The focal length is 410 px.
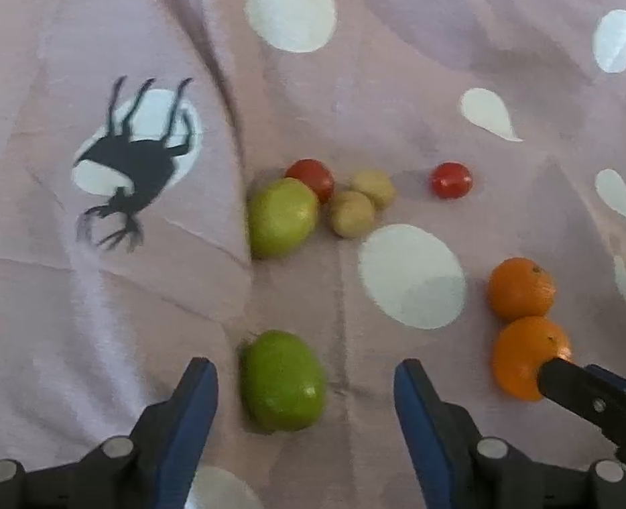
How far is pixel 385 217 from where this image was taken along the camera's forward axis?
0.254 meters

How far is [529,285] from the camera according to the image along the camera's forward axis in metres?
0.210

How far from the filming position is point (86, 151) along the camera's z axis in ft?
0.622

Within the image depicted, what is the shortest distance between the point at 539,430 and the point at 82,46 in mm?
345

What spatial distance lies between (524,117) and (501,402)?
0.899ft

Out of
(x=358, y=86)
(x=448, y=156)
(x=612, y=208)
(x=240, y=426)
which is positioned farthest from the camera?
(x=612, y=208)

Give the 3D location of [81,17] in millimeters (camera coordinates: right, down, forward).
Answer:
(-141, -146, 193)

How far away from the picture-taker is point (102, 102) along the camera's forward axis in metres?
0.199

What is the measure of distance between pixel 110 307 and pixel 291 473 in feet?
0.321

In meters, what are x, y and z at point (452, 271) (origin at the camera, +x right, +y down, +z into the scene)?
(0.086, 0.010, 0.243)

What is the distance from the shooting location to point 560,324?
0.790 feet

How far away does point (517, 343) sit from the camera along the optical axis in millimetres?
189

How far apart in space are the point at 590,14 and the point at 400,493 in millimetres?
403

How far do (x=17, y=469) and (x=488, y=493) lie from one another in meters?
0.097

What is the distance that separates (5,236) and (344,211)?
186 millimetres

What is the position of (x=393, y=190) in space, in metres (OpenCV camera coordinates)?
(0.049, -0.039, 0.247)

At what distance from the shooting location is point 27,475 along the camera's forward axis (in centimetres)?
6.3

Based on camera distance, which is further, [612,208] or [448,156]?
[612,208]

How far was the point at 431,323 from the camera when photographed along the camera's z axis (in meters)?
0.218

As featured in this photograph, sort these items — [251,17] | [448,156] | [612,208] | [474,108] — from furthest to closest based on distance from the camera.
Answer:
[612,208], [474,108], [448,156], [251,17]

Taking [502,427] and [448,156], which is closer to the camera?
[502,427]

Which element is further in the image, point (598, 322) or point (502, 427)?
point (598, 322)

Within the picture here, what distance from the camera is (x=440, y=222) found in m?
0.265
